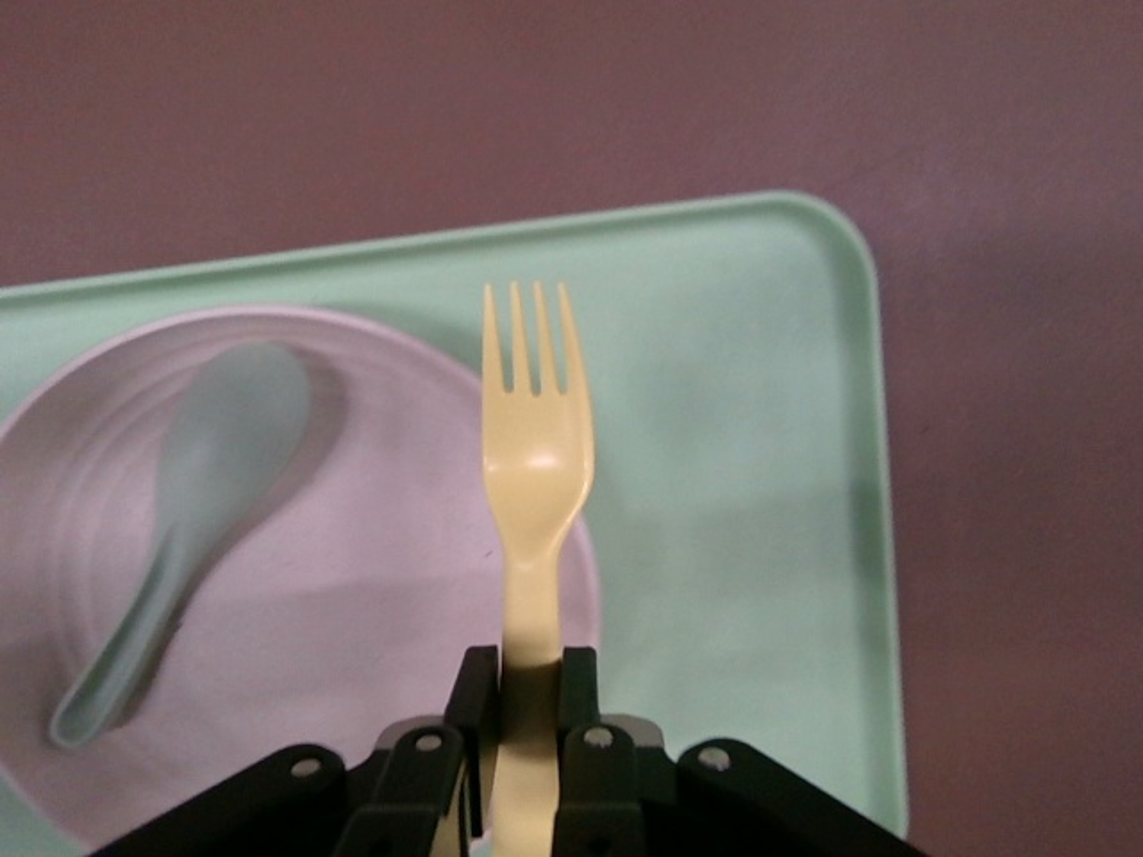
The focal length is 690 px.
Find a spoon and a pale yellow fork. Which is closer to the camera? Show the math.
Spoon: pixel (236, 432), depth ~ 21.6 cm
Pale yellow fork: pixel (538, 429), depth ~ 16.2 cm
Compare the depths: 16.2 < 21.6
Answer: pale yellow fork
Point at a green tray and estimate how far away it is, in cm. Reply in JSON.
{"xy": [740, 525], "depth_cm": 24.5}
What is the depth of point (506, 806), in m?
0.140
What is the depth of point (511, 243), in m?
0.227
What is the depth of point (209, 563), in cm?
23.1
